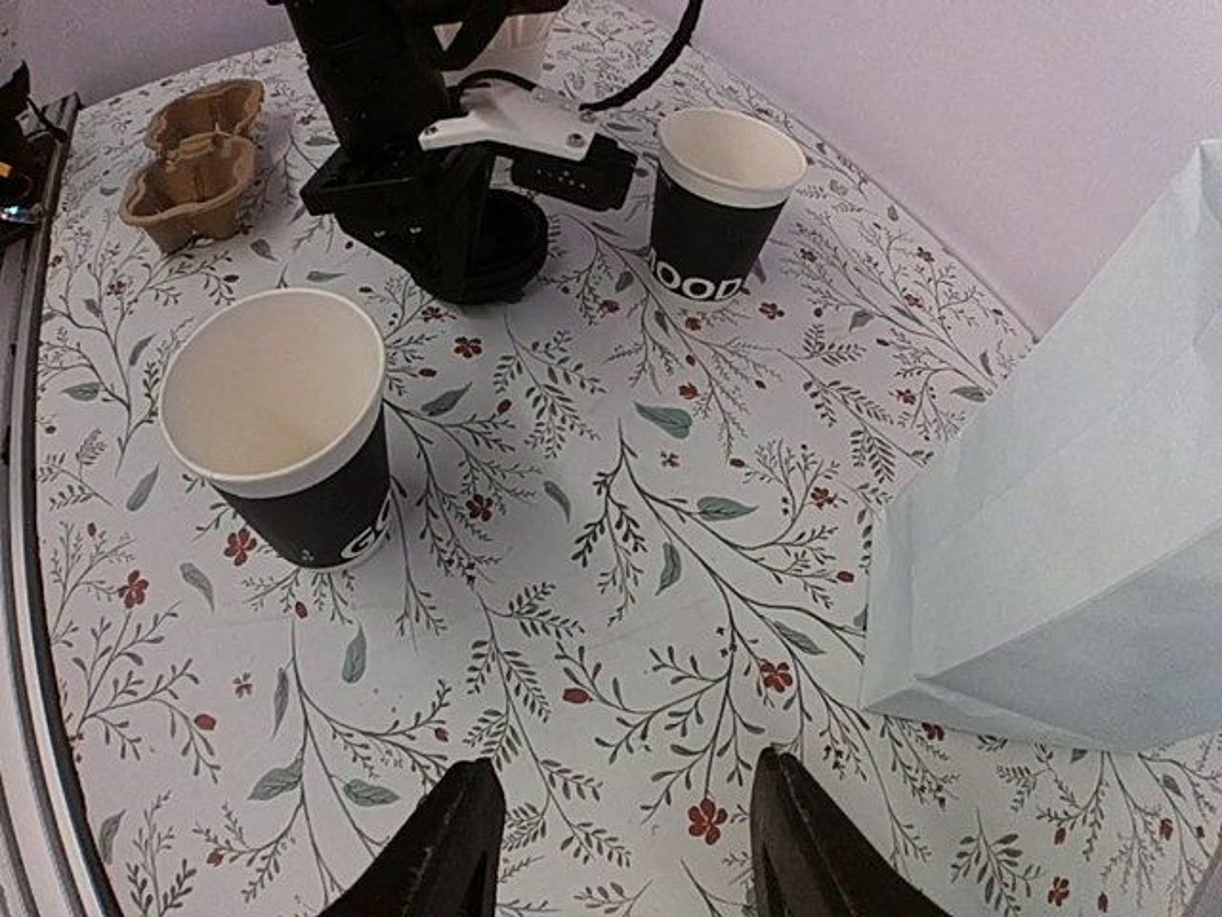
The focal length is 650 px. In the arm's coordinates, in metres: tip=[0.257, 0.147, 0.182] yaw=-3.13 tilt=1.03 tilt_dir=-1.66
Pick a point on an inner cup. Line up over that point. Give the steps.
Inner cup: at (722, 153)
Where the gripper would land: (554, 817)
Offset right in the image ≈ 0.084 m
Offset up in the image ≈ 0.344 m
Image right, in the arm's axes = (cos(yaw), sin(yaw)) = (cos(-3.13), sin(-3.13)) = (-1.000, -0.012)
Image up, in the arm's axes = (-sin(yaw), cos(yaw)) = (0.012, -1.000)
Move = offset right × image right + offset up × image up = 0.084 × (-1.000, -0.012) + 0.344 × (0.012, -1.000) = (-0.080, -0.345) m
Target = tip + move = (0.257, 0.147) + (-0.080, -0.345) = (0.177, -0.198) m
Distance to move = √((-0.080)² + (-0.345)²) = 0.354 m
Lined up to begin with (within 0.02 m)? 0.354 ≥ 0.02, so no
